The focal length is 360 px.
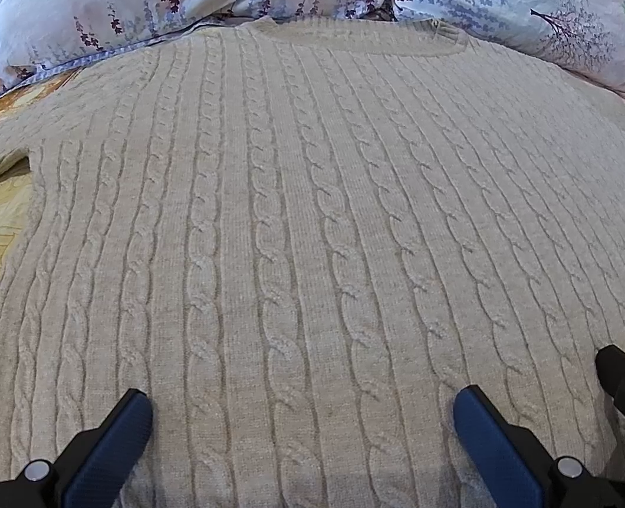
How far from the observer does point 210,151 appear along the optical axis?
18.3 centimetres

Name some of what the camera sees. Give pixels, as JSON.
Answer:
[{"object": "beige cable-knit sweater", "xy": [307, 262]}]

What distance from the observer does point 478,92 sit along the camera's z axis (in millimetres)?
241

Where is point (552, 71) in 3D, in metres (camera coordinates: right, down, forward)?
(0.250, -0.200, 0.287)

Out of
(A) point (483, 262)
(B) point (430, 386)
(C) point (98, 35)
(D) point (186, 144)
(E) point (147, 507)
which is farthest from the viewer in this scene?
(C) point (98, 35)

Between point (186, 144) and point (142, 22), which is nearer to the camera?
point (186, 144)

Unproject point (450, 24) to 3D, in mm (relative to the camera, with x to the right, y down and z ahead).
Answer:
(145, -247, 310)

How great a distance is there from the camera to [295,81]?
0.232m

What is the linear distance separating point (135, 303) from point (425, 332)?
10.8 centimetres

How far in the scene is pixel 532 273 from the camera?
0.140m

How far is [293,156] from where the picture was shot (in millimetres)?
178

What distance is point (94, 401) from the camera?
0.102 meters

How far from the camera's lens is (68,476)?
0.186 ft

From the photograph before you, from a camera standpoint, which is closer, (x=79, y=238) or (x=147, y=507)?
(x=147, y=507)

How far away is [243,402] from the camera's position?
0.348 ft

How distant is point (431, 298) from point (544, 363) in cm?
5.3

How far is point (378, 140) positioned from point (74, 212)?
6.42 inches

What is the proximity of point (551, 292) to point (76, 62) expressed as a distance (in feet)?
1.562
